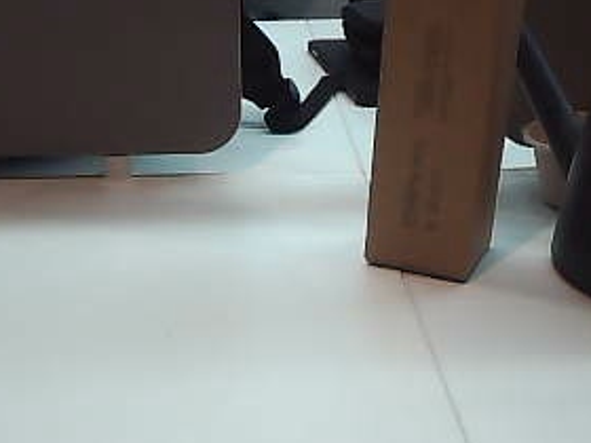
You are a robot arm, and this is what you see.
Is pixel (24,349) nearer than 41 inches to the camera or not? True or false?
true
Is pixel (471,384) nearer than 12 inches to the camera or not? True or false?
false
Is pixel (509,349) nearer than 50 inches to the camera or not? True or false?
true
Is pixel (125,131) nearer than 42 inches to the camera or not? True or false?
true
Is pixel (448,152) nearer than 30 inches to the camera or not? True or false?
true
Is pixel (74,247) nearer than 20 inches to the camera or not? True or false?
false
